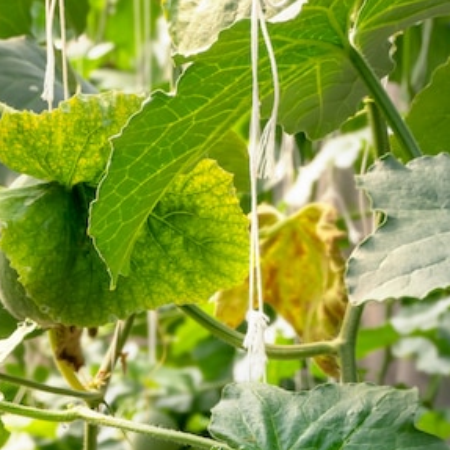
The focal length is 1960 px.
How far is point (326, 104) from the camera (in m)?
1.20
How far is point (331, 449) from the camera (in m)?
1.02
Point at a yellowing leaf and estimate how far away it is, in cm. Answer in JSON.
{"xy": [297, 275], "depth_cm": 156.6}
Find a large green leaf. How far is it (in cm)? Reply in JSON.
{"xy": [301, 77], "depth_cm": 113.9}
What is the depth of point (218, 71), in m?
1.03
